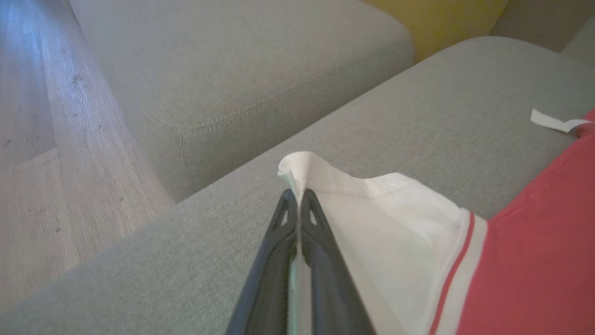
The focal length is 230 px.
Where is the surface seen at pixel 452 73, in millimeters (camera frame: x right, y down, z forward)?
(215, -145, 307)

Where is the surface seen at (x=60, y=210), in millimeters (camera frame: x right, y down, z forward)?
(-627, 85, 570)

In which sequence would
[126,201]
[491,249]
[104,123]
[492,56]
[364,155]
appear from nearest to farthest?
[491,249], [364,155], [492,56], [126,201], [104,123]

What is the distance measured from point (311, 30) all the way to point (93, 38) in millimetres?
468

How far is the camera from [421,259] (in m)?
0.14

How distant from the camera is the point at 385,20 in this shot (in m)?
0.48

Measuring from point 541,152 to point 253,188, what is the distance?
0.27 metres

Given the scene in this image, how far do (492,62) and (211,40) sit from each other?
0.44 metres

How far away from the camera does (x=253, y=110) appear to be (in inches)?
12.37

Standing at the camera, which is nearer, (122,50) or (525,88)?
(525,88)

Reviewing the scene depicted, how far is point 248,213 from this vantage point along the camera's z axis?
178 mm

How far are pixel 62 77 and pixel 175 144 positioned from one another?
111.6cm

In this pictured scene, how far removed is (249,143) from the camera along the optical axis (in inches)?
12.67

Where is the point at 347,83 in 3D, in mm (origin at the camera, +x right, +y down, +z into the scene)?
(85, -162, 389)

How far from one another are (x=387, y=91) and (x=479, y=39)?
29.7cm

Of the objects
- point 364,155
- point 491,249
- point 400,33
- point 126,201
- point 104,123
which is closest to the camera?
point 491,249

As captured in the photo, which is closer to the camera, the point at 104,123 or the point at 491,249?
the point at 491,249

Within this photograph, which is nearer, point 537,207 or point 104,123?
point 537,207

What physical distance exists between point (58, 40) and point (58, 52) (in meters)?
0.16

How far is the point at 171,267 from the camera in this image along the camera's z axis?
0.15 m

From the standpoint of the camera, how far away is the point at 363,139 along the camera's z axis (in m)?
0.23

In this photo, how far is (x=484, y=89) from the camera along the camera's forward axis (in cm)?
27.7

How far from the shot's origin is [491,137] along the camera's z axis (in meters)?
0.22
